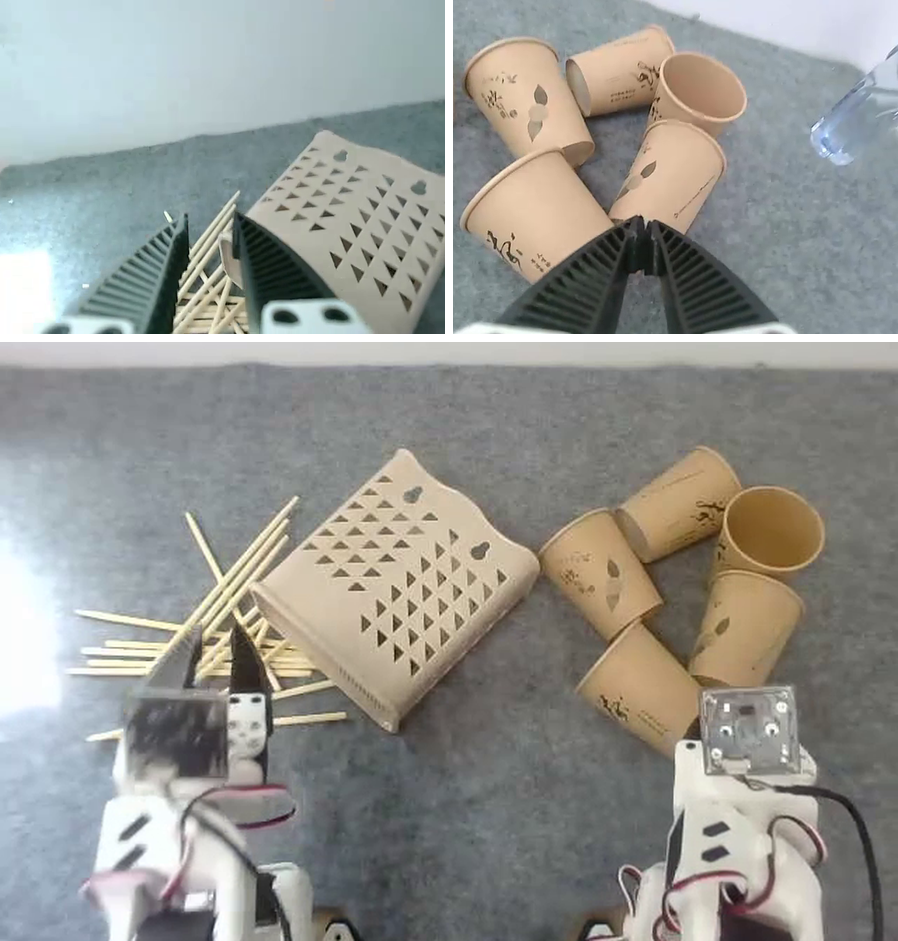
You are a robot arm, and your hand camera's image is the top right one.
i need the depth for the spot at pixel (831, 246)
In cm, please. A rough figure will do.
~34 cm.
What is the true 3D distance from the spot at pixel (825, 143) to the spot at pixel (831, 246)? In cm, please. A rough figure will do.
~14 cm.
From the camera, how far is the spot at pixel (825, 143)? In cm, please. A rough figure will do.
~43 cm.
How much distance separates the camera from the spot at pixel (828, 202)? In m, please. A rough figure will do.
~0.37 m.
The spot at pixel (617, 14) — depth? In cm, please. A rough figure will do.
~42 cm.
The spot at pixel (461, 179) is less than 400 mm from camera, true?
Yes.
